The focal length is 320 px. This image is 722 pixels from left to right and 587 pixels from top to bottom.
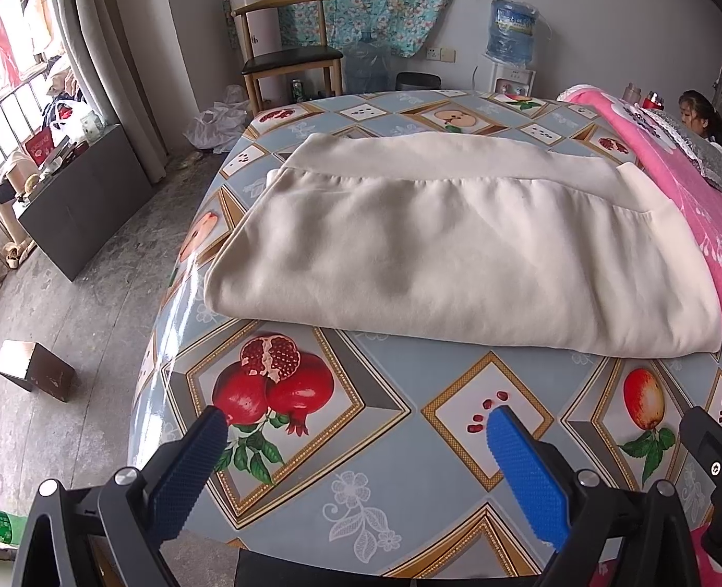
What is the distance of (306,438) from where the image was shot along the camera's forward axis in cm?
16.5

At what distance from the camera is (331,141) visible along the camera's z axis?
12.51 inches

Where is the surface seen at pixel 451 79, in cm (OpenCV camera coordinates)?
(50.7, -120.9, 145.5)

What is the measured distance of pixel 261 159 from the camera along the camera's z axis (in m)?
0.352

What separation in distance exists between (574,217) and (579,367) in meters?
0.120

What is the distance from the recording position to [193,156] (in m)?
1.259

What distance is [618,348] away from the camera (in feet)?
0.559

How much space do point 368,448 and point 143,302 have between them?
90.4 centimetres

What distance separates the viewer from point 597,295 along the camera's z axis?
18.7 cm

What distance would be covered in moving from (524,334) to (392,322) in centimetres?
8.6

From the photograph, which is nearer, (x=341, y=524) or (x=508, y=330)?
(x=341, y=524)

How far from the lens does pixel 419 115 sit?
416mm

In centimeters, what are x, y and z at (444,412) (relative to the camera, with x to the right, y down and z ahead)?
(4.9, 6.8, 17.0)

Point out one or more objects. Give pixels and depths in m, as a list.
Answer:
- folded cream garment (458,252): 0.213 m
- fruit-print tablecloth (363,471): 0.153 m

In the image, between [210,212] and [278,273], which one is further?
[210,212]

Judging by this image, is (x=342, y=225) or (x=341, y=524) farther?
(x=342, y=225)

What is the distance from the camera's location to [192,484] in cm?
7.5

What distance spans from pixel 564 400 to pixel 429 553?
0.125m
